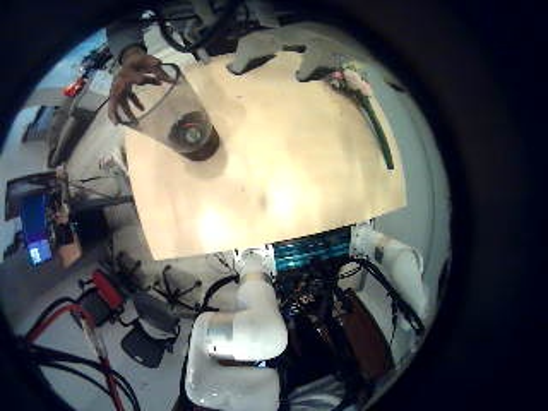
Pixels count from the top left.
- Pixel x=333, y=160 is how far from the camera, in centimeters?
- It's 28.0 centimeters away.
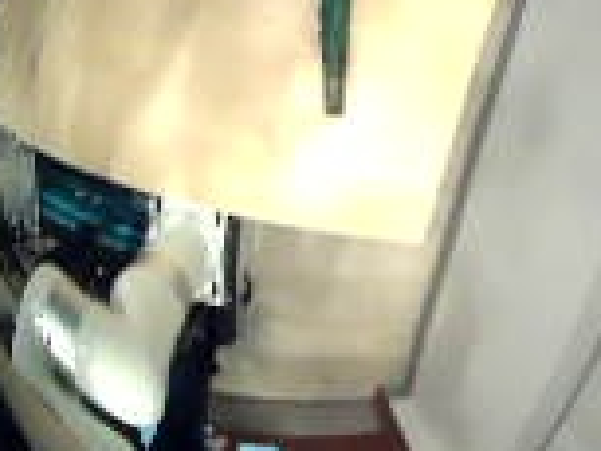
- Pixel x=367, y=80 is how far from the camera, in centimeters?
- It's 38.6 centimeters away.
